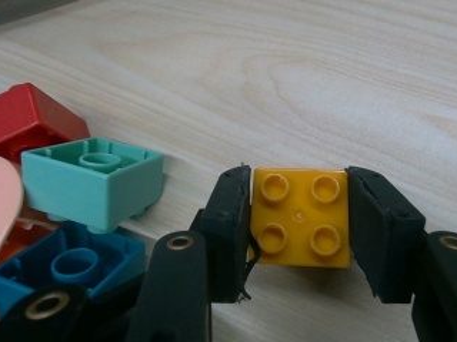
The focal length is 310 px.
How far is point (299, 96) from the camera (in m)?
0.135
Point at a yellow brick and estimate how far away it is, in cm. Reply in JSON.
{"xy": [299, 225], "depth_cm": 8.9}
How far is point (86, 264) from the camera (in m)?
0.105
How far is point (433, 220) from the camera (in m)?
0.115
